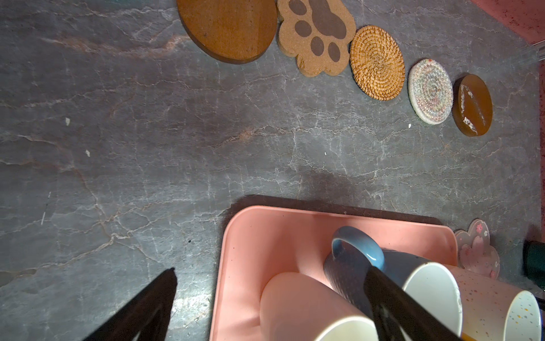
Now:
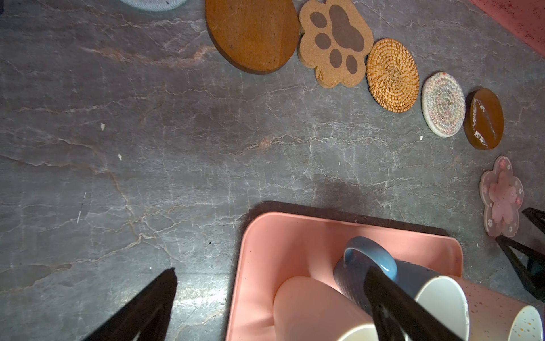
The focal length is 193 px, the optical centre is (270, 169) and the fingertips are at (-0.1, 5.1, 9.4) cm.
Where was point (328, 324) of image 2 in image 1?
[314, 320]
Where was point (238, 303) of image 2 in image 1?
[222, 303]
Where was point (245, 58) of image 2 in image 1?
[220, 46]
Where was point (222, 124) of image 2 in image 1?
[199, 115]
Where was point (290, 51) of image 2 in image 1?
[268, 39]
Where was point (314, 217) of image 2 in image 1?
[301, 210]
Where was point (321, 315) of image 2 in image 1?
[305, 310]
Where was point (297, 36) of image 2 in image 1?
[275, 24]
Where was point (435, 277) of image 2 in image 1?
[423, 264]
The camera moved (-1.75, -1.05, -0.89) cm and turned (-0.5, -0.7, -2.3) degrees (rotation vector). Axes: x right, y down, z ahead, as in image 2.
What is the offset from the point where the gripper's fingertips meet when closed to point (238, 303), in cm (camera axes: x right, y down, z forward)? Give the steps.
Same point in image 1: (222, 303)
Lens distortion: small
With the camera's turn undone = (222, 303) rotated by (0.5, 0.7, 2.3) degrees = (220, 298)
Disparity in x = 220 - 238 = -18 px
Pixels from centre = 220 - 270 = -50 px
Depth = (focal length * move right - pixels from centre * move ahead) / disparity = (193 * (-1.75) - (-50) * (-0.89)) / (-18) = (-337.75 - 44.5) / (-18) = -382.25 / (-18) = 21.2 cm
Right of the camera ≈ -3.5 cm
Down from the camera ≈ 13.8 cm
From the fingertips = (right, down, depth) - fingertips = (-3.5, 13.8, 21.2) - (-0.1, 5.1, 9.4) = (-3.4, 8.7, 11.8) cm
Is that point where the fingertips would close? no
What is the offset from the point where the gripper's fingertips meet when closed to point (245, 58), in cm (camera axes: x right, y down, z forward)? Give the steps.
Same point in image 1: (220, 46)
Lens distortion: small
With the camera's turn undone = (220, 46) rotated by (0.5, 0.7, 2.3) degrees = (227, 42)
Disparity in x = 227 - 245 = -18 px
Pixels from centre = 227 - 270 = -43 px
Depth = (focal length * move right - pixels from centre * move ahead) / disparity = (193 * (-1.75) - (-43) * (-0.89)) / (-18) = (-337.75 - 38.27) / (-18) = -376.02 / (-18) = 20.9 cm
Right of the camera ≈ -2.8 cm
Down from the camera ≈ -11.3 cm
From the fingertips = (right, down, depth) - fingertips = (-2.8, -11.3, 20.9) - (-0.1, 5.1, 9.4) = (-2.7, -16.4, 11.5) cm
Is that point where the fingertips would close? no
